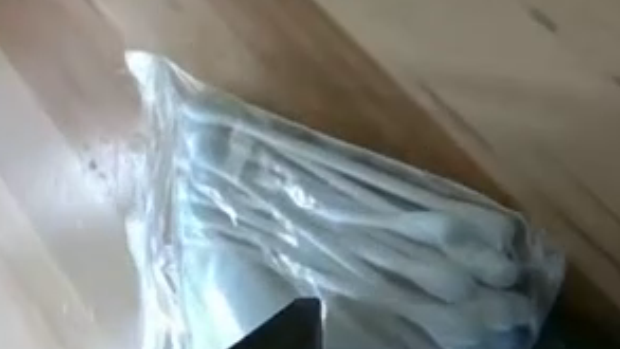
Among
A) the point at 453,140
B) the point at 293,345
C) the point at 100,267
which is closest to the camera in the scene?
the point at 293,345

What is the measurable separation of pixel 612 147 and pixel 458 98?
0.025m

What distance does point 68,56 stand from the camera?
0.187 meters

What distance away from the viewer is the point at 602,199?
92 millimetres

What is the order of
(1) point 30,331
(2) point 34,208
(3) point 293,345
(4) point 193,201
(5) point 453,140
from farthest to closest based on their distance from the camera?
1. (1) point 30,331
2. (2) point 34,208
3. (4) point 193,201
4. (5) point 453,140
5. (3) point 293,345

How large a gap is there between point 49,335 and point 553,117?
19.6 cm

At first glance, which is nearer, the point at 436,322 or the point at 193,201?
the point at 436,322

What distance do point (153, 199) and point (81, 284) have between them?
0.239ft

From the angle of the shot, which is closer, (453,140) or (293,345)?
(293,345)

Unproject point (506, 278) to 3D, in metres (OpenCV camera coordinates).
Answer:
(0.028, 0.015, 0.094)

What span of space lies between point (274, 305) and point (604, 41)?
0.219 ft

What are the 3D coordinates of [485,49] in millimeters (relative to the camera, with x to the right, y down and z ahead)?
(26, -18, 101)

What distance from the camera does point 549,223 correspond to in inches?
3.86

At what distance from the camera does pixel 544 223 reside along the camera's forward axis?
0.098m

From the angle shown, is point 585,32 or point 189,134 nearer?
point 585,32

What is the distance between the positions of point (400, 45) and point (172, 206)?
0.057 meters

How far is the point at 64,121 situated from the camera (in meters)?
0.196

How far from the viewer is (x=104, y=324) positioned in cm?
20.4

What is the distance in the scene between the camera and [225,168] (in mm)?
127

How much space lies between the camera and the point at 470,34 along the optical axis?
102mm

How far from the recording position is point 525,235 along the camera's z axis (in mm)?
97

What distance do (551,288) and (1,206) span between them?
0.658ft

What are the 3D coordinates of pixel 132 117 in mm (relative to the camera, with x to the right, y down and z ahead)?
(-42, -13, 171)
